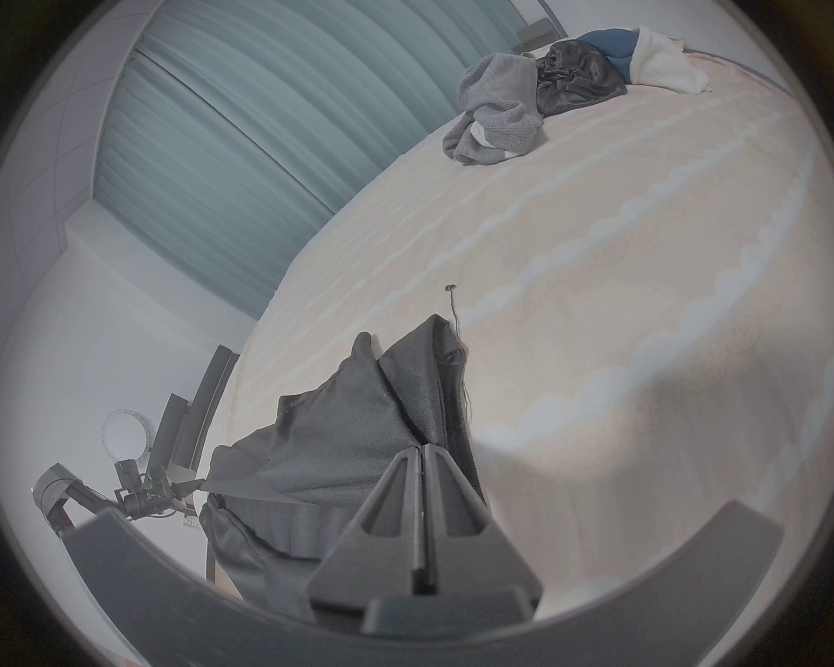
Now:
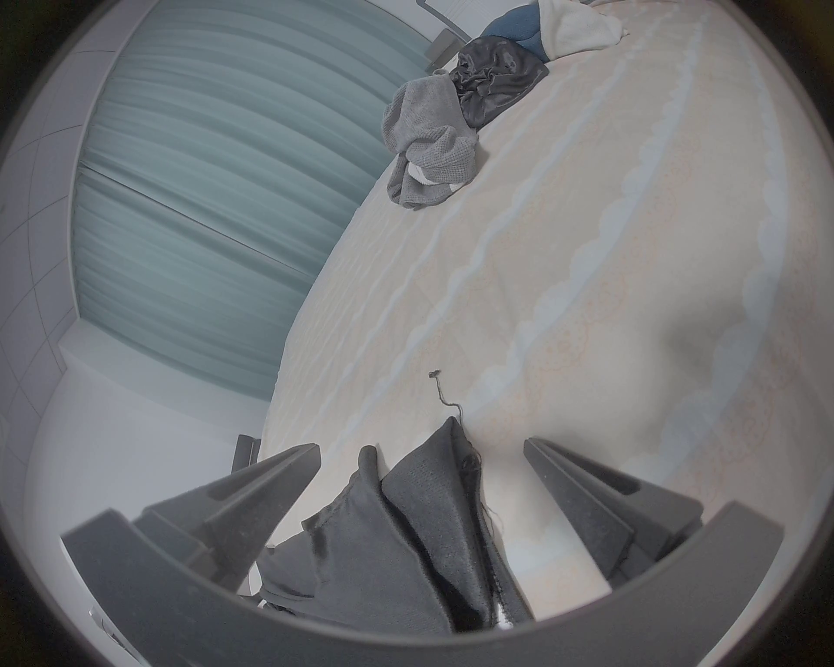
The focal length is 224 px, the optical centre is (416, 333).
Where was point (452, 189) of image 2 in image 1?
[506, 156]
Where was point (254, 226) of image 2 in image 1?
[294, 144]
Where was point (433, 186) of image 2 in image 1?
[489, 149]
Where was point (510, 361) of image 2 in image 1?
[519, 283]
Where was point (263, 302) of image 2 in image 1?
[280, 221]
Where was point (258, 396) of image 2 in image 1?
[248, 312]
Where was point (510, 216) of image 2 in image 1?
[550, 186]
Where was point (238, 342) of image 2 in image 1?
[243, 254]
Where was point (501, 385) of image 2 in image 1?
[506, 300]
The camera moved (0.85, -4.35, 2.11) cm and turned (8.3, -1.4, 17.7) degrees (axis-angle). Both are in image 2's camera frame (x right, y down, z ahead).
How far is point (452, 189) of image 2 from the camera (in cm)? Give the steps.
Same point in image 1: (506, 156)
Lens distortion: too large to triangulate
Depth ≈ 22.5 cm
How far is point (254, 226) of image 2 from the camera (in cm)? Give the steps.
Same point in image 1: (294, 144)
Lens distortion: too large to triangulate
Depth ≈ 115.5 cm
